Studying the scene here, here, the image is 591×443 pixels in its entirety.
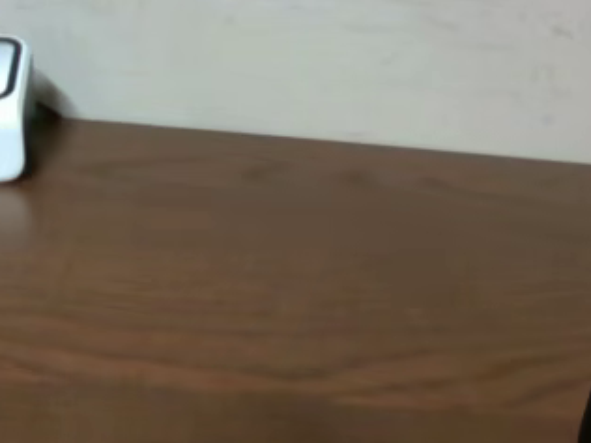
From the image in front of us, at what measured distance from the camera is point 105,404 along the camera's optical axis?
0.298 meters

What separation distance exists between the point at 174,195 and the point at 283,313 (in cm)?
16.5

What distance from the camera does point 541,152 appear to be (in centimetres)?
63.3

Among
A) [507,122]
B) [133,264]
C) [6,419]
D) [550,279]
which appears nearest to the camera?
[6,419]

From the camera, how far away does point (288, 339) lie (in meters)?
0.354

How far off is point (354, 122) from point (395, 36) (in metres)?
0.090

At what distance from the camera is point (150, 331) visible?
1.139ft

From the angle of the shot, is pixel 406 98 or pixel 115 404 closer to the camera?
pixel 115 404

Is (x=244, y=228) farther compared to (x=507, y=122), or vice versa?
(x=507, y=122)

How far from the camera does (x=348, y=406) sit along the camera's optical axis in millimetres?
315

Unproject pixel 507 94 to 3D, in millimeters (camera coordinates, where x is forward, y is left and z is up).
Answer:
(602, -206, 124)

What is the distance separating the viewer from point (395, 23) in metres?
0.564

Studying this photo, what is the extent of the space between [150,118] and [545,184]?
386mm

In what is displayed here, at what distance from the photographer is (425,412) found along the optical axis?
0.317 meters

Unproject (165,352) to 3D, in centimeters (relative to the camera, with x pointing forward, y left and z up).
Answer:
(33.4, 7.2, -7.3)

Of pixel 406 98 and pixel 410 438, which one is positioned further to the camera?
pixel 406 98

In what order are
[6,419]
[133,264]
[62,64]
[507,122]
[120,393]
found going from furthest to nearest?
[507,122], [62,64], [133,264], [120,393], [6,419]

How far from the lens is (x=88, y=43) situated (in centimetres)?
56.3

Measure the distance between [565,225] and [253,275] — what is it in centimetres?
27.7

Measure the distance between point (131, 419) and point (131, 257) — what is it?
0.460 feet

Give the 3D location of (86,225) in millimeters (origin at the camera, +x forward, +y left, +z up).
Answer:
(436, 152, -3)

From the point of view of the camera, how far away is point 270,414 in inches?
12.02

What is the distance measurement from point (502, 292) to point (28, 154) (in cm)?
37.4
